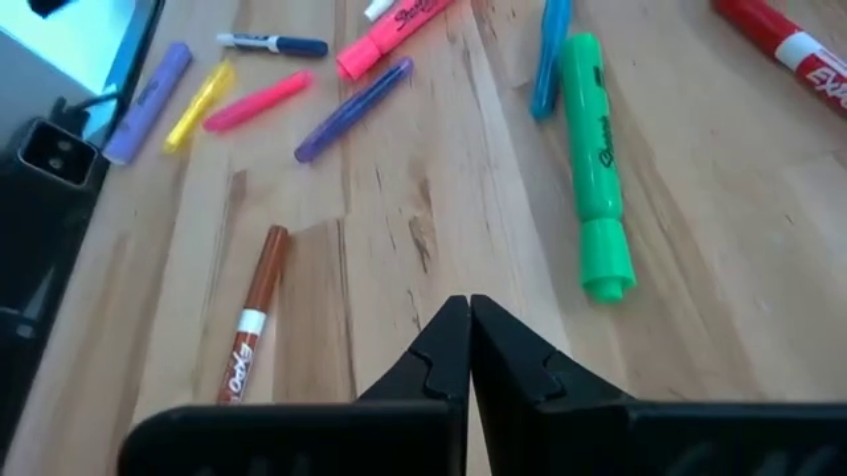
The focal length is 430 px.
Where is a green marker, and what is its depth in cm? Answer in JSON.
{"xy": [606, 275], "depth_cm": 14.8}
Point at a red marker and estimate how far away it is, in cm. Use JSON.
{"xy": [769, 28], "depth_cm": 17.4}
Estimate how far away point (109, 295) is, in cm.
27.3
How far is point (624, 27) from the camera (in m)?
0.211
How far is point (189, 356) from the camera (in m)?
0.223
